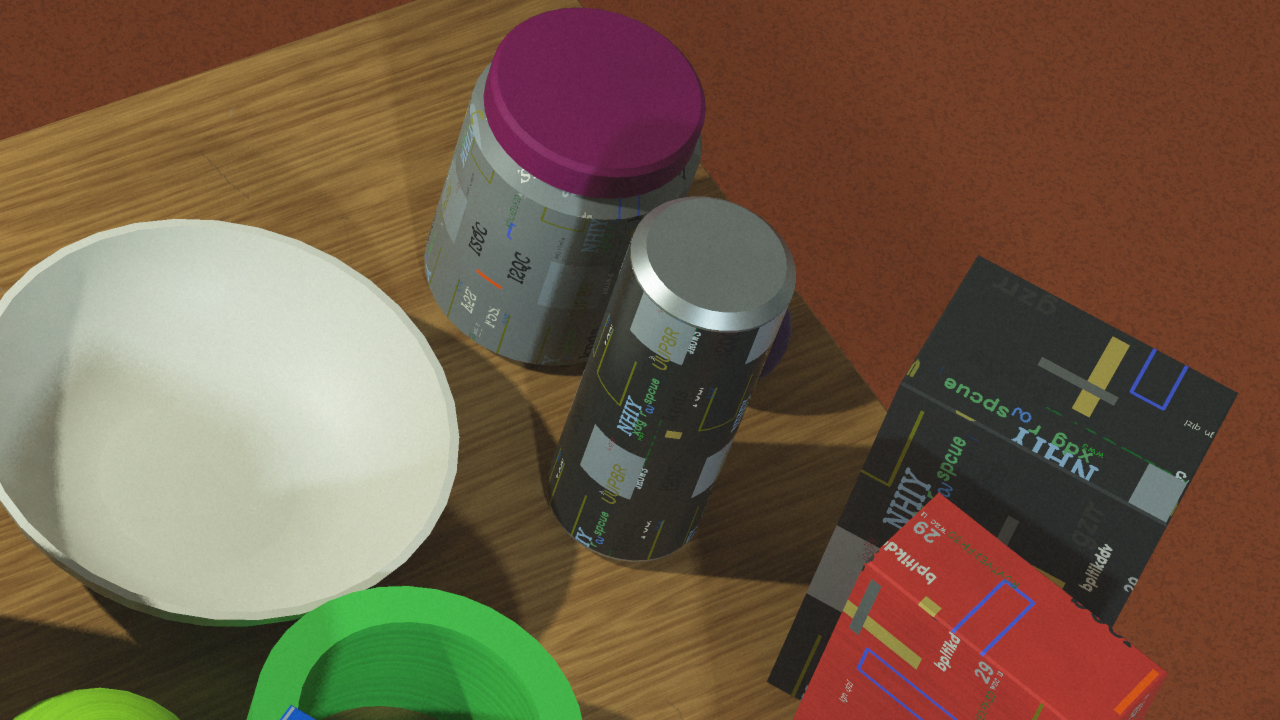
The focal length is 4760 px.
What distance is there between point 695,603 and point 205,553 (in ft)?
0.534

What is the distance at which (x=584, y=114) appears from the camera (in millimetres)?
1540

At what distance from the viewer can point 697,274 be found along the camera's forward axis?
1471mm

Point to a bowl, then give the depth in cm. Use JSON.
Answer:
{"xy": [218, 422], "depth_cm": 155.9}

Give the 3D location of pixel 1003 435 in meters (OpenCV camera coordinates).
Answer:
(0.108, 0.023, 1.420)

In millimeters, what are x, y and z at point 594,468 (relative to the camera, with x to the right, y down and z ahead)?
(-15, 35, 1534)

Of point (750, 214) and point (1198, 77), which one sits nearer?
point (750, 214)

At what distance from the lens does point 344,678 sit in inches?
58.61

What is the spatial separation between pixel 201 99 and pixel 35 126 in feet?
3.187

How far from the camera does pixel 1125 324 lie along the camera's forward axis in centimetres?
269.2

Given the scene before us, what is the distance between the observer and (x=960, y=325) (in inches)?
56.77

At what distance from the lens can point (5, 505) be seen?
147.3 cm

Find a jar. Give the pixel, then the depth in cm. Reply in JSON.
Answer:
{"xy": [560, 179], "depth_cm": 153.2}

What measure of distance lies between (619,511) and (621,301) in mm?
88

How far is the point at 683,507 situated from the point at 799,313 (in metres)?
0.129

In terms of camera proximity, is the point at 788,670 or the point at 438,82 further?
the point at 438,82

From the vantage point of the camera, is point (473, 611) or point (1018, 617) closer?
point (1018, 617)

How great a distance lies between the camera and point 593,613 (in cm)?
155.1

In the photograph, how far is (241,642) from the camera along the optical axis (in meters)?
1.513
